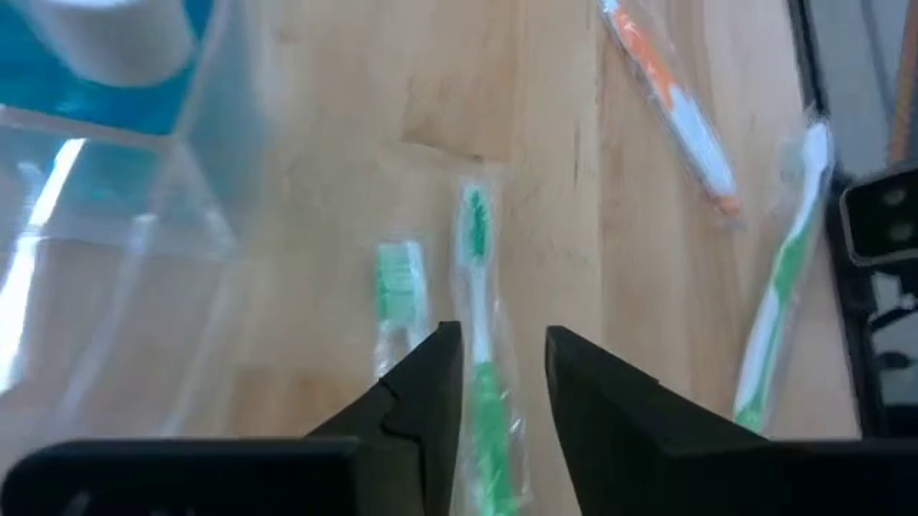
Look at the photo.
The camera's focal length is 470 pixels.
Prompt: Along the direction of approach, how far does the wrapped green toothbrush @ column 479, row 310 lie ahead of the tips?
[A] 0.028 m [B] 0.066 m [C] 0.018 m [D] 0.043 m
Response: [B]

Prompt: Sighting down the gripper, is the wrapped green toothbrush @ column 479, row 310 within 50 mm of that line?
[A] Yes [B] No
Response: [A]

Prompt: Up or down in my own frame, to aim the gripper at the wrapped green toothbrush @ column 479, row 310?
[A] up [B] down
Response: [B]

